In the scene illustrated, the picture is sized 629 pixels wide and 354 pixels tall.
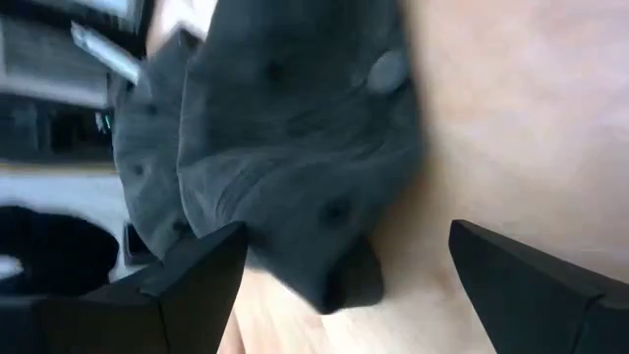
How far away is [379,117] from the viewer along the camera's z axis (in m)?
0.140

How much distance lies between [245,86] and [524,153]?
0.402ft

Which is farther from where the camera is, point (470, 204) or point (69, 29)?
point (69, 29)

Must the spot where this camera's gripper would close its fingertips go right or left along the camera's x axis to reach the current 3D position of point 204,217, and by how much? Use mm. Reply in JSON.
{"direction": "left", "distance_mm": 59}

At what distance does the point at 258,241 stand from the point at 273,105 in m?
0.071

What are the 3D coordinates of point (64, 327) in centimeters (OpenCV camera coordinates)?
(-3.2, 1.9, 3.9)

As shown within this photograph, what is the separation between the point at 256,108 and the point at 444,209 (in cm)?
9.8

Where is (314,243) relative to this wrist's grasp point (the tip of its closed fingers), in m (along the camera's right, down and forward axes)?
(-0.011, 0.005, 0.009)

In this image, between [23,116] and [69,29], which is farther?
[23,116]

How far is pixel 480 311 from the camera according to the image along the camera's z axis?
8.9 centimetres

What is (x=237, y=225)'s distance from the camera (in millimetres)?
99

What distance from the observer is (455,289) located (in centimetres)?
11.9

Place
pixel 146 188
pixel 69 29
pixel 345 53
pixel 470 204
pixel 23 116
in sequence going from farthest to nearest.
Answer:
pixel 23 116 → pixel 69 29 → pixel 146 188 → pixel 345 53 → pixel 470 204

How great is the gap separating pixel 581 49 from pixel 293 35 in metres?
0.112

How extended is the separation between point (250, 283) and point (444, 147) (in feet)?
0.618

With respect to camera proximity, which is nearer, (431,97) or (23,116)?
(431,97)

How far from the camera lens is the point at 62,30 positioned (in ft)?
1.743

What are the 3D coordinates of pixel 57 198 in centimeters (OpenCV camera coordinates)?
(-173.7, 12.1, 211.7)

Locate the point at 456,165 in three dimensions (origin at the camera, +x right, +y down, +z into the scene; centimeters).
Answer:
(5.4, -0.6, 12.1)

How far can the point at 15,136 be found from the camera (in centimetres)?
62.6

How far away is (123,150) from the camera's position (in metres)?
0.280

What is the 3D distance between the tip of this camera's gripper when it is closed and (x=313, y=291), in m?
0.026

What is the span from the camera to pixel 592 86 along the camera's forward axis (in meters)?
0.090

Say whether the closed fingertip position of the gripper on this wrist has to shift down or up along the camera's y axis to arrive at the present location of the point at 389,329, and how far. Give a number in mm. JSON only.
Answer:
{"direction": "down", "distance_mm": 48}

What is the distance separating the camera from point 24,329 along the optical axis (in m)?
0.035

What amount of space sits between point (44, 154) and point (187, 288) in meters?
0.808

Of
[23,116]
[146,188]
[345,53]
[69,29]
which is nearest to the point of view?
[345,53]
